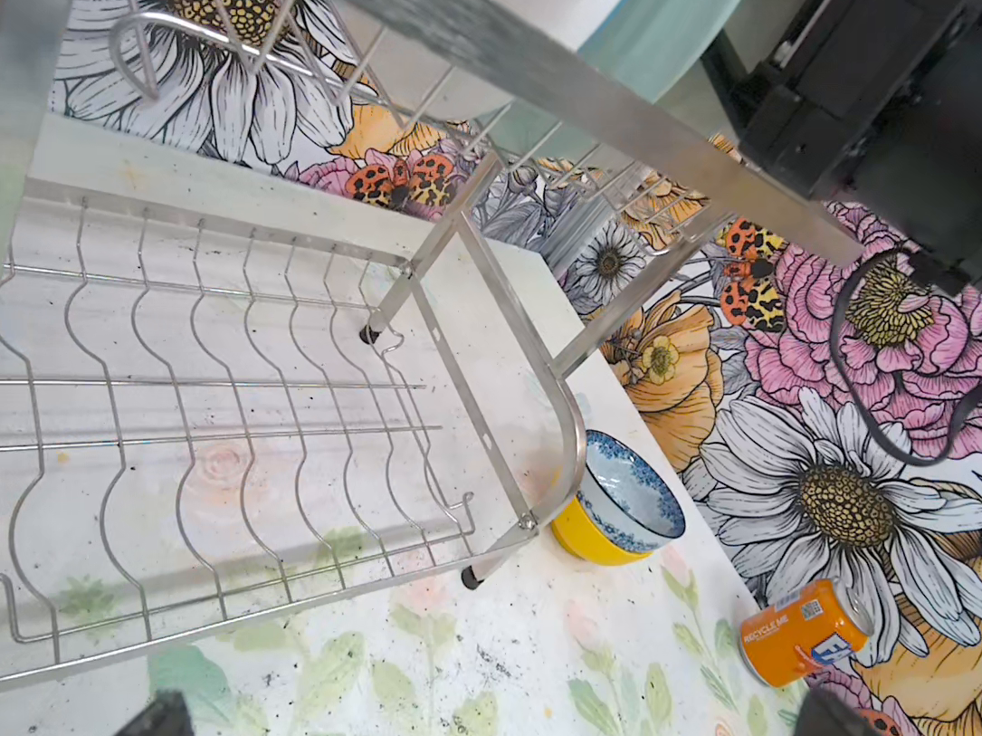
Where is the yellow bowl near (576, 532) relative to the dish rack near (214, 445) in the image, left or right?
Right
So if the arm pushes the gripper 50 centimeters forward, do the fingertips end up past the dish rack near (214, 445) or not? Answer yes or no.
Yes
